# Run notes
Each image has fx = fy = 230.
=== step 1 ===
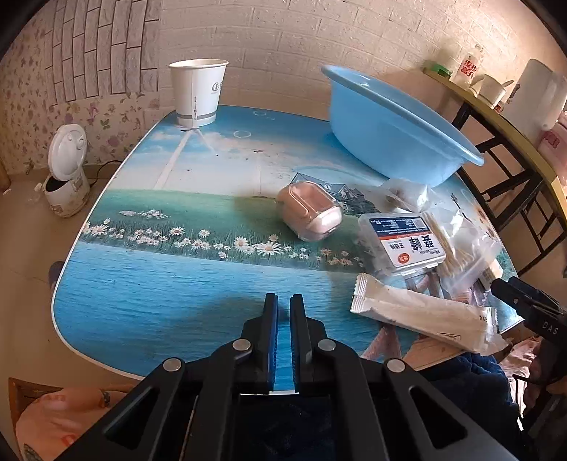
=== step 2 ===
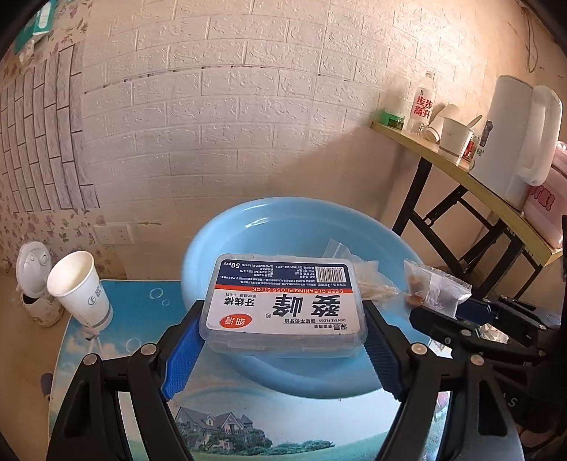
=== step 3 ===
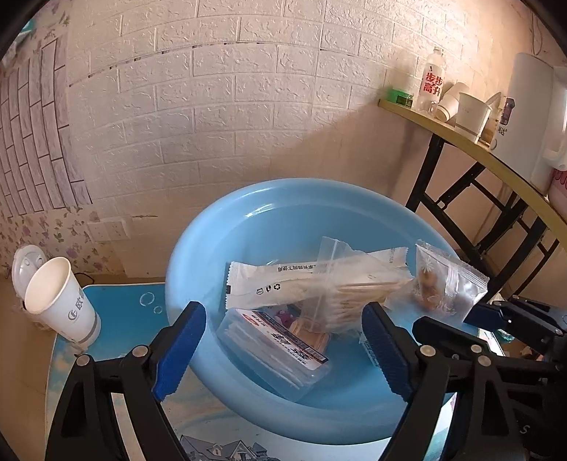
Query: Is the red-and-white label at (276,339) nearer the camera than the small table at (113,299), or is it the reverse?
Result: the red-and-white label
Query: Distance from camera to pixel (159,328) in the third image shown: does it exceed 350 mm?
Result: nope
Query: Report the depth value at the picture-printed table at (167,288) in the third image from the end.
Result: 121 mm
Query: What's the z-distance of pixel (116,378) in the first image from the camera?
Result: 78 mm
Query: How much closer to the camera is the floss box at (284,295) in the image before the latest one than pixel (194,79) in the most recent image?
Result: 313 mm
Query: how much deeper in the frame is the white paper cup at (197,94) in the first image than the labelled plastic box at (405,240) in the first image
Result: 64 mm
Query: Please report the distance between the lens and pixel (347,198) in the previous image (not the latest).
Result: 742 mm
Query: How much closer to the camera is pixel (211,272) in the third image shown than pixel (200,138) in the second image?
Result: 373 mm
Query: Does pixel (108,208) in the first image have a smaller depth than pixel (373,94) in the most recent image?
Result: yep
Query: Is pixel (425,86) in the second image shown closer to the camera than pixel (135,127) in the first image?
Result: yep
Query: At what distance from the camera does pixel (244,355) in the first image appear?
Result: 69 mm
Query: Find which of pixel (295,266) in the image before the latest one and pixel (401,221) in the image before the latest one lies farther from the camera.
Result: pixel (401,221) in the image before the latest one
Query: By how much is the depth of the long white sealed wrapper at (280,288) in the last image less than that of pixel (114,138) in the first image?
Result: 523 mm
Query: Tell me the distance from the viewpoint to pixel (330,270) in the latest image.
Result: 180 mm
